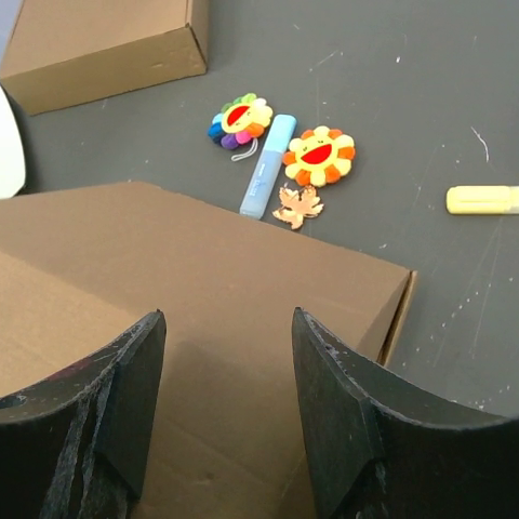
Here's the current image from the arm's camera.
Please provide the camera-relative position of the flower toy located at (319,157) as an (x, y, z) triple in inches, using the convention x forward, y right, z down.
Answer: 15.6, 3.0, -3.9
